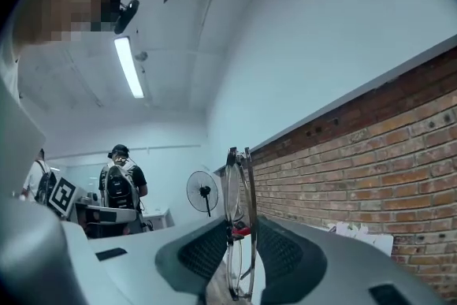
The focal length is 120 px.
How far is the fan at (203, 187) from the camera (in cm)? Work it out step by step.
Physical size: about 72.1 cm
Edges: (194, 207), (210, 176)
Apparent size = sqrt((210 - 194)^2 + (207 - 176)^2) = 35 px
Distance from the camera = focal length * physical size / apparent size = 120 * 72.1 / 35 = 247.2 cm
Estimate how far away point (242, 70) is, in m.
1.11
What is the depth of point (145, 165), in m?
2.09
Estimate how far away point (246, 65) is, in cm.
103.3
